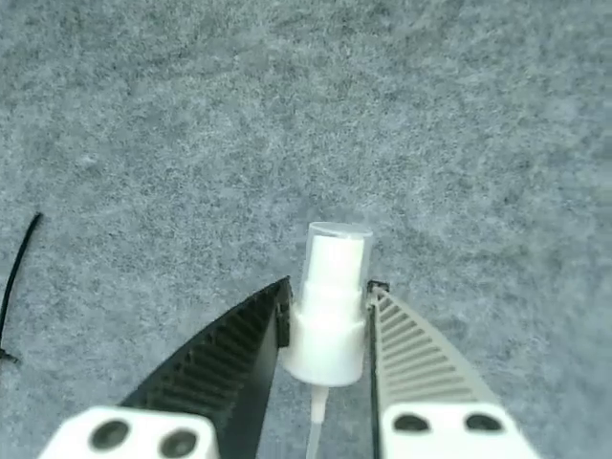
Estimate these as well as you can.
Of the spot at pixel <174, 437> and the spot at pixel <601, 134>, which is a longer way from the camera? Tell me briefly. The spot at pixel <601, 134> sits farther back.
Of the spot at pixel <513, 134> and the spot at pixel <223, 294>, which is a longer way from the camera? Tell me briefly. The spot at pixel <223, 294> sits farther back.
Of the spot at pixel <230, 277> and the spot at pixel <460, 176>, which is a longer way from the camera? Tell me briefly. The spot at pixel <230, 277> sits farther back.
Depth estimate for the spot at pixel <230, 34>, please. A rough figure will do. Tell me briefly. About 0.15 metres from the camera.
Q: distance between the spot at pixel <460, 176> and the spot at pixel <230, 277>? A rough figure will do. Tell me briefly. About 0.09 metres.
